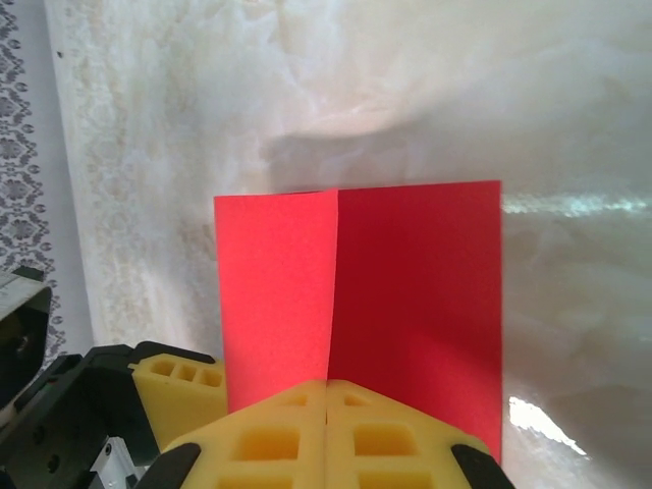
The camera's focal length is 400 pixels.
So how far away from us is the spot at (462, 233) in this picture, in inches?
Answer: 3.7
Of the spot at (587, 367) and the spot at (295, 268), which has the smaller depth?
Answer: spot at (587, 367)
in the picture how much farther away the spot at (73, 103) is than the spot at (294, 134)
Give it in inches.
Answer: 13.4
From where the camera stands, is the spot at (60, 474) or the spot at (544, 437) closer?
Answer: spot at (544, 437)
